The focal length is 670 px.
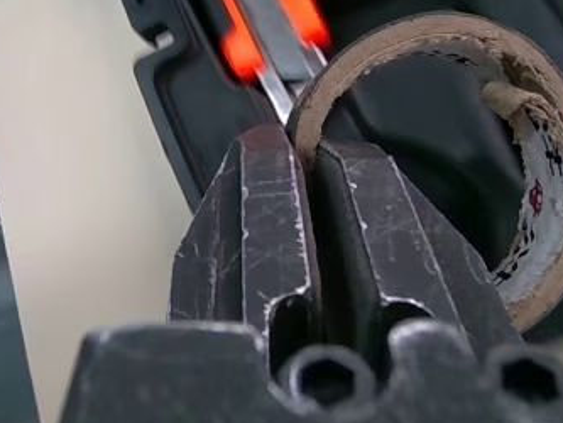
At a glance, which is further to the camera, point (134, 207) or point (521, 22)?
point (134, 207)

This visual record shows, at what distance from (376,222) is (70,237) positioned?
0.155 m

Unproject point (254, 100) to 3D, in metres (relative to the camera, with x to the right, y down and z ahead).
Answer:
(-0.007, -0.030, 0.181)

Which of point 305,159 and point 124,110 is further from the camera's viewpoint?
point 124,110

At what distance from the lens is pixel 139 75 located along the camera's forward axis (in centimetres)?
18.2

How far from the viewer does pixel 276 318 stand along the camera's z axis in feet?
0.203

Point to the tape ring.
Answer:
(535, 170)

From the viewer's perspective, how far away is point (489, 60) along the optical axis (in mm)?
106

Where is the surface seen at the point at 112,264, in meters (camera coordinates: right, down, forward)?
(-0.051, 0.016, 0.201)

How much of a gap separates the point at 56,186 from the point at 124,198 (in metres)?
0.024

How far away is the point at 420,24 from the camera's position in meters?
0.098

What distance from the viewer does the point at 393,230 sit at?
0.070 meters

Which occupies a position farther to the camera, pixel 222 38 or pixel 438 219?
pixel 222 38

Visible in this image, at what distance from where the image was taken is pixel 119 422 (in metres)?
0.047

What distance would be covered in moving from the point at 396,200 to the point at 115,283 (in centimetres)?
14.2

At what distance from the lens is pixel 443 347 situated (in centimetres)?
5.4

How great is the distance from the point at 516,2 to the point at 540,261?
8.7 centimetres

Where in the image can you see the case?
(154,53)

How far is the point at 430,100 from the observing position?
16.8cm
